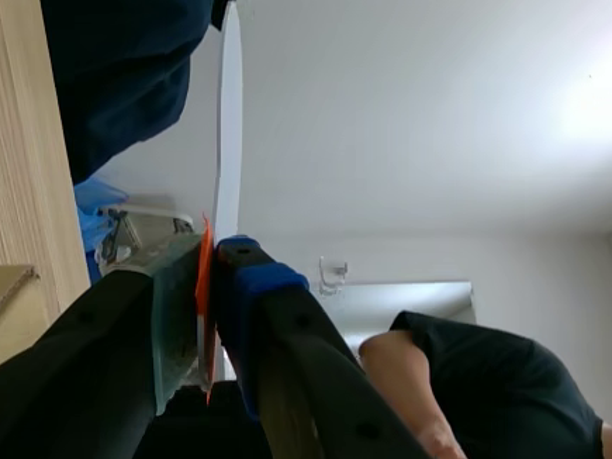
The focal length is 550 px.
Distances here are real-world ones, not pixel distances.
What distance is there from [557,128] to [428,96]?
0.46m

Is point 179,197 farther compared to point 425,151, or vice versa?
point 179,197

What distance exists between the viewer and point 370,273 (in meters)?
2.58

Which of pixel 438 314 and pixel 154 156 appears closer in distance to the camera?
pixel 154 156

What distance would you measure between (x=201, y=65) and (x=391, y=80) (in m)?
0.51

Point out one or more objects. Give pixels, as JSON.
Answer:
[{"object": "paddle", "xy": [228, 104]}]

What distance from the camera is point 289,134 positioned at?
5.746 feet

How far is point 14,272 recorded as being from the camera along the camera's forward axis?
0.15 metres

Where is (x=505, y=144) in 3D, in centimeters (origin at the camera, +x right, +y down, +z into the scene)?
(63.4, -27.1, 180.9)

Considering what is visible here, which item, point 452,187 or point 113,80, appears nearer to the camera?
point 113,80

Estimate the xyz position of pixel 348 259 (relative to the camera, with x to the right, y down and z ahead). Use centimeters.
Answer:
(19.2, 14.2, 259.7)

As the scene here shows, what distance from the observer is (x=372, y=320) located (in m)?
2.89

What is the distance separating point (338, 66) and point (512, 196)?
1.06m

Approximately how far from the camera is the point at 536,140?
1792 mm

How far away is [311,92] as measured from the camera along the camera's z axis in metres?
1.54

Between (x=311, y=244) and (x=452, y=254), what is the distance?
0.65 m

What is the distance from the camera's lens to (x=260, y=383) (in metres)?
0.10

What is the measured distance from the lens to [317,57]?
4.621ft
